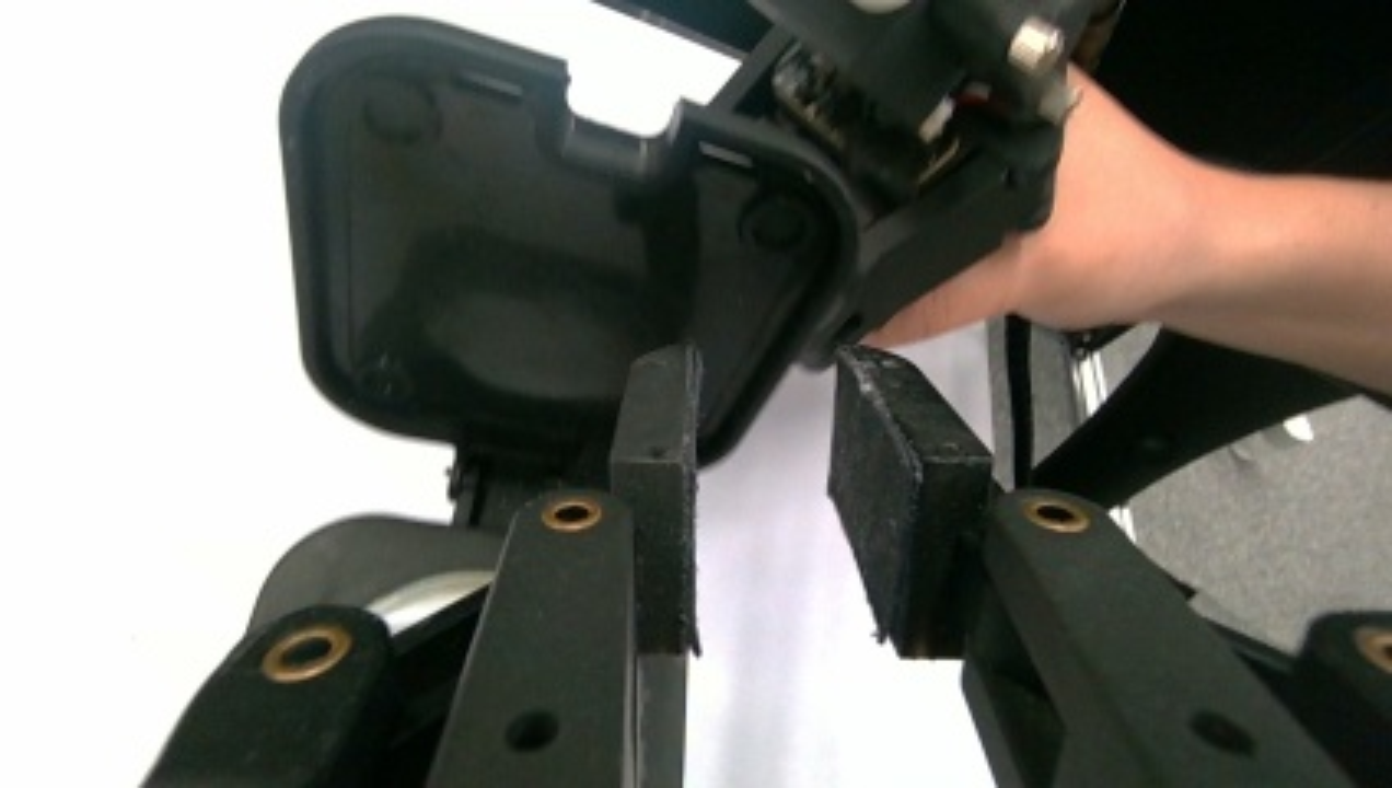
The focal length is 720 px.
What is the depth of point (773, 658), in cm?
22.4
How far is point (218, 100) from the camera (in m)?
0.25
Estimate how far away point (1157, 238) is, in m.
0.19
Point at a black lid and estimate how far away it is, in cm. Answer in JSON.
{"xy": [530, 244], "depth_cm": 9.6}
